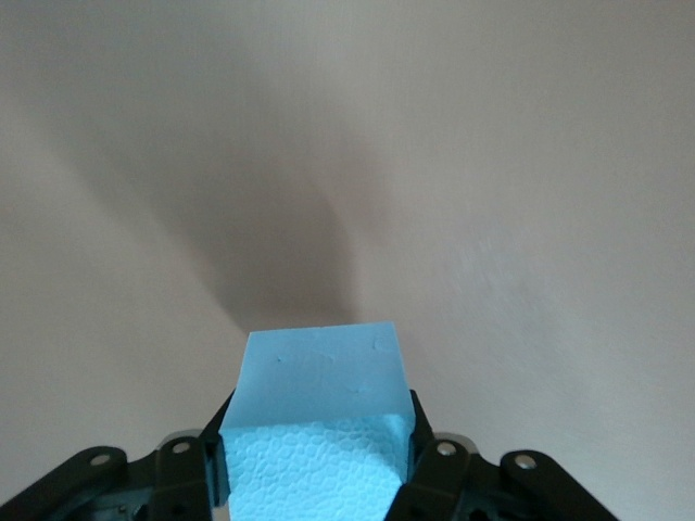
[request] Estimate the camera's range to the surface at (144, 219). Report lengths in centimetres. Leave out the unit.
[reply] 21.9
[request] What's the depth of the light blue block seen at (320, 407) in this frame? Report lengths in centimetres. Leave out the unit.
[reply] 12.6
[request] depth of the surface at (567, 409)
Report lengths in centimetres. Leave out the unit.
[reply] 25.0
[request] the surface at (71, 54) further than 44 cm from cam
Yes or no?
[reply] No.
